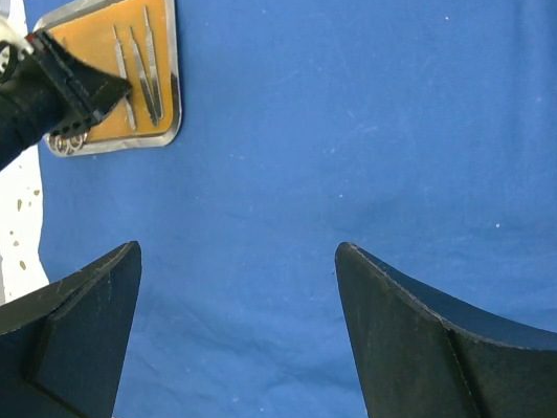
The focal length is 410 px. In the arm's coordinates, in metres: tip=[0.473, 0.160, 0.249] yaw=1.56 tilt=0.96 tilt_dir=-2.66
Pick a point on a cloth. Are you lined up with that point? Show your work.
Cloth: at (376, 94)
Going straight down, the gripper lands at: (394, 206)
Offset right in the image ≈ -0.015 m
Offset up in the image ≈ 0.090 m
Image right, in the arm's axes = (cos(yaw), sin(yaw)) = (cos(1.56), sin(1.56)) = (0.011, 1.000)
Image up, in the arm's axes = (-sin(yaw), cos(yaw)) = (-1.000, 0.011)
Move = offset right × image right + offset up × image up = -0.015 × (0.011, 1.000) + 0.090 × (-1.000, 0.011) = (-0.090, -0.014) m
Target = tip + move = (0.473, 0.160) + (-0.090, -0.014) = (0.383, 0.146) m
Length of the move = √((-0.090)² + (-0.014)²) = 0.091 m
Lined up (within 0.02 m)? 0.091 ≥ 0.02, so no
